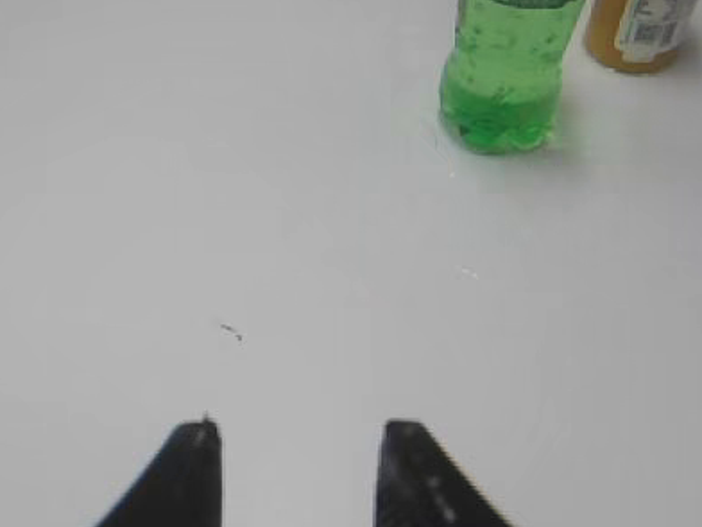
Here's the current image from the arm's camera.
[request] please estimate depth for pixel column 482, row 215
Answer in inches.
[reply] 17.7
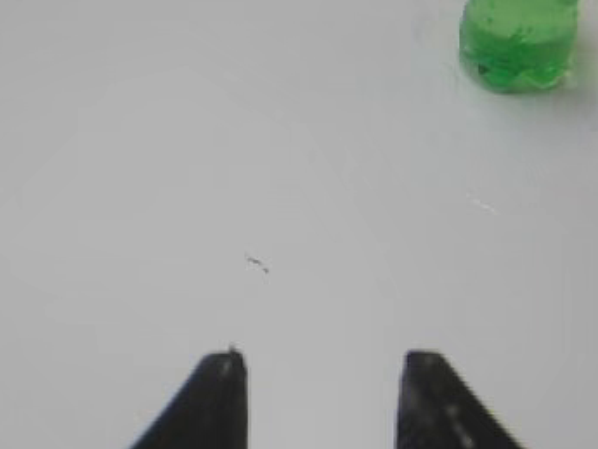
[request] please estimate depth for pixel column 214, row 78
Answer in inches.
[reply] 19.0
